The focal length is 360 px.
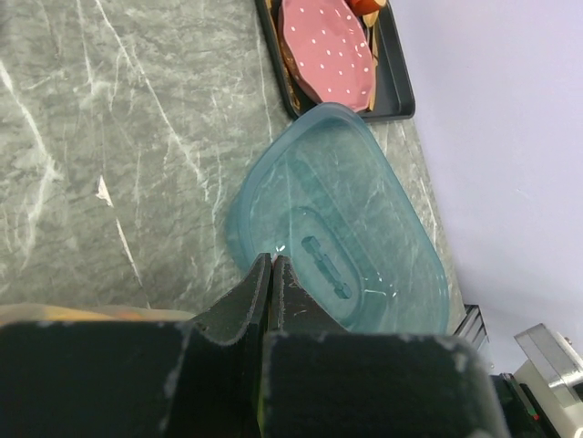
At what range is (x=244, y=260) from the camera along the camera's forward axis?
0.38 meters

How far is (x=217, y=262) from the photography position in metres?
0.36

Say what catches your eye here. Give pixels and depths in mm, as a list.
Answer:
- teal tray (401, 237): 609 mm

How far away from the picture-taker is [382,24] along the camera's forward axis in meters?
0.66

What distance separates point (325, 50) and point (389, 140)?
197 millimetres

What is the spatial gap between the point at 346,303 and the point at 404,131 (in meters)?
0.36

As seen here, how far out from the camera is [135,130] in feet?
1.06

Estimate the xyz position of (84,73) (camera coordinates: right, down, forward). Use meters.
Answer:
(-0.175, -0.125, 0.299)

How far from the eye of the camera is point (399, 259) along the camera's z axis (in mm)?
595

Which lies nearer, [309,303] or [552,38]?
[309,303]

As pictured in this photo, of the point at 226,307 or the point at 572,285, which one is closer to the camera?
the point at 226,307

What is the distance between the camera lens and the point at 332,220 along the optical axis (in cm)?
49.1

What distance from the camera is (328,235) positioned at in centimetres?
48.2

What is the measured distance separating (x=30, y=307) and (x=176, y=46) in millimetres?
274

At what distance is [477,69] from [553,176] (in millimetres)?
233

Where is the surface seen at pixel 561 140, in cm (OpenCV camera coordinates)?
(46.0, -13.6, 59.7)

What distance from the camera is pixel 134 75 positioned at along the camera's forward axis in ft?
1.08

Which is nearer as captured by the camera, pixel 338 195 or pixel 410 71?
pixel 338 195
